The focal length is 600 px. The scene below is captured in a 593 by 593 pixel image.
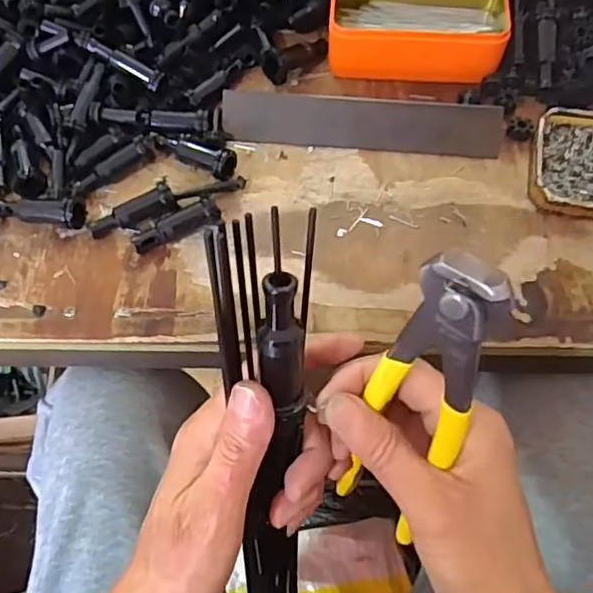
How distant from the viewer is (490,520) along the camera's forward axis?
0.25 meters

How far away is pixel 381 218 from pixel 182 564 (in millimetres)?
282

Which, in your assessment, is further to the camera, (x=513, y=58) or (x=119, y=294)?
(x=513, y=58)

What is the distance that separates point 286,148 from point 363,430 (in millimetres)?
280

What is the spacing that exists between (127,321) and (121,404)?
7.7 cm

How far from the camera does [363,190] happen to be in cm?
45.9

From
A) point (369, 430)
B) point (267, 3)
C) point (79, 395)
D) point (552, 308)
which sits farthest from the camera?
point (267, 3)

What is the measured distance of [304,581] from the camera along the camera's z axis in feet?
3.29

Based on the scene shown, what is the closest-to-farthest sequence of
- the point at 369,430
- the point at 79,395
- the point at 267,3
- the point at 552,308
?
the point at 369,430 → the point at 552,308 → the point at 79,395 → the point at 267,3

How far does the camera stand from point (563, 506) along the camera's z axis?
1.379 feet

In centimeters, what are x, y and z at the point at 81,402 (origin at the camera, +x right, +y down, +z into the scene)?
(-16.0, 7.8, 45.2)

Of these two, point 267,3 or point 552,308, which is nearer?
point 552,308

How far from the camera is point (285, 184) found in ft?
1.52

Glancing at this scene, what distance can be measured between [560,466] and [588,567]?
0.07 m

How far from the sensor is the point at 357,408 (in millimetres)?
261

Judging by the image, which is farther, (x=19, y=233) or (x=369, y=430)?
(x=19, y=233)

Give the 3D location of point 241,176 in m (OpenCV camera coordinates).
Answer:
(-0.043, -0.093, 0.466)

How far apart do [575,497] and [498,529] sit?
0.21 metres

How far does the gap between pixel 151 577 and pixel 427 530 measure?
114 mm

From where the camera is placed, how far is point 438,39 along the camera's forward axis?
0.48 m

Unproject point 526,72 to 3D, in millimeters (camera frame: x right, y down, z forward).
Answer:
(186, -181, 480)

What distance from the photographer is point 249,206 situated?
1.493ft

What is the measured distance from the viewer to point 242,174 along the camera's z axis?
0.47m
